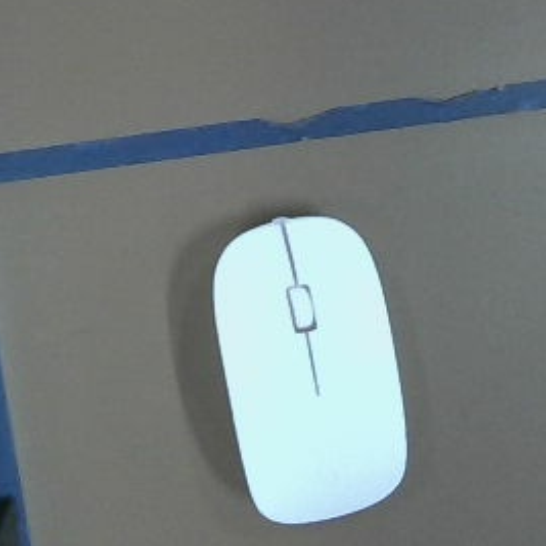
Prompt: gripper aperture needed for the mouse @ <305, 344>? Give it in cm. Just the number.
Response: 5.6

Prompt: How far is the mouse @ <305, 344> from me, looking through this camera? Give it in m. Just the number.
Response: 0.313

